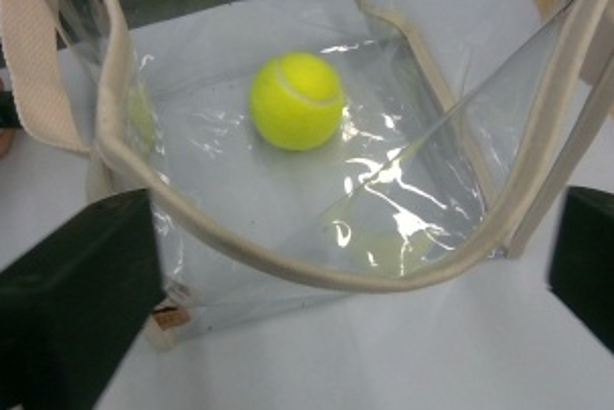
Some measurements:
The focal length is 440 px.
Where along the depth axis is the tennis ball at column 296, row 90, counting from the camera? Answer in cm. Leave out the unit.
29.0
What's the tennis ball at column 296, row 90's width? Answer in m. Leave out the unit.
0.064
